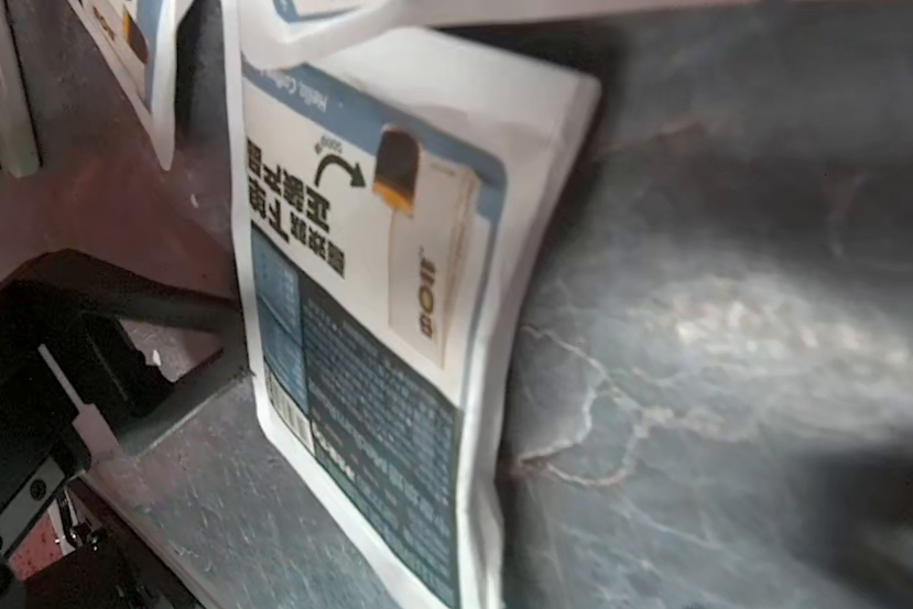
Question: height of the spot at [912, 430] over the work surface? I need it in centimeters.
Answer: About 0.0 cm.

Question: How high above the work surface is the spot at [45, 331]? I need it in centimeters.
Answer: About 4.4 cm.

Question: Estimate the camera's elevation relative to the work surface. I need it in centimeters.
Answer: About 8.6 cm.

